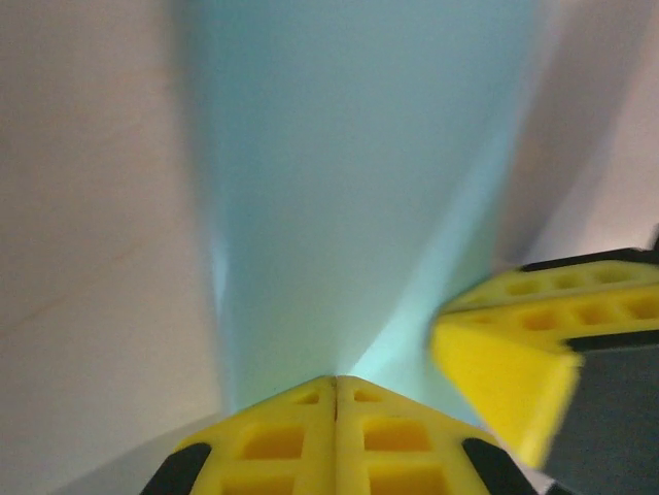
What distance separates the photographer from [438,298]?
0.121 meters

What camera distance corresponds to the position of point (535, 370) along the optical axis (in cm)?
9.3

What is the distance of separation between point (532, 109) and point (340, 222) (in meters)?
0.084

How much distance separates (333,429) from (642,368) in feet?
0.227

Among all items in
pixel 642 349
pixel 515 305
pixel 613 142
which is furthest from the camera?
pixel 613 142

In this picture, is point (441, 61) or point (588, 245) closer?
point (441, 61)

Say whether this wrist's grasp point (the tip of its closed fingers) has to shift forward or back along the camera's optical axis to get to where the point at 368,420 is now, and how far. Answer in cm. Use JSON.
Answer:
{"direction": "back", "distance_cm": 2.3}

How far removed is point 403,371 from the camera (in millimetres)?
120

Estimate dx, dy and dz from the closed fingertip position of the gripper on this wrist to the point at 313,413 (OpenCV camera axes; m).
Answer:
(-0.005, -0.005, -0.020)

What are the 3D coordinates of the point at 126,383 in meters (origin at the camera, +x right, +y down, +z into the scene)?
(-0.032, 0.021, 0.063)

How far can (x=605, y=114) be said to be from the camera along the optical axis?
173mm

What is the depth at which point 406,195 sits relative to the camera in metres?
0.095

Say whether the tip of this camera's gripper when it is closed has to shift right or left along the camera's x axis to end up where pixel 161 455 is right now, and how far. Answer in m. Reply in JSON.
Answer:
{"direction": "left", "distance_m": 0.031}

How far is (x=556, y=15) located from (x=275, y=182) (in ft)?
0.353

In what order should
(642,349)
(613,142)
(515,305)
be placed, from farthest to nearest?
(613,142), (515,305), (642,349)

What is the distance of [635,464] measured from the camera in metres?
0.094

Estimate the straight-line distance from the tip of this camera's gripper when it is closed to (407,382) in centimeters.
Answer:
3.8

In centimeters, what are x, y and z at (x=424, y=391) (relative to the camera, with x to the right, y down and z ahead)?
(3.1, 4.8, 13.3)

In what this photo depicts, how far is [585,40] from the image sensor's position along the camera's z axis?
137 millimetres

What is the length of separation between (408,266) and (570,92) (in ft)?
0.313

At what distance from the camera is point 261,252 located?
0.238ft

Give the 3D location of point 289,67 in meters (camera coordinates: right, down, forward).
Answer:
(-0.007, -0.029, 0.065)

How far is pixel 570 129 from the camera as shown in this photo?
0.498 feet

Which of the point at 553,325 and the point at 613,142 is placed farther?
the point at 613,142

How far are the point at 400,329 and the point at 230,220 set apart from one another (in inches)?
2.50

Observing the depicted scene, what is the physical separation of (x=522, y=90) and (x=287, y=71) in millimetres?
85

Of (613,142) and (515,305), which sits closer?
(515,305)
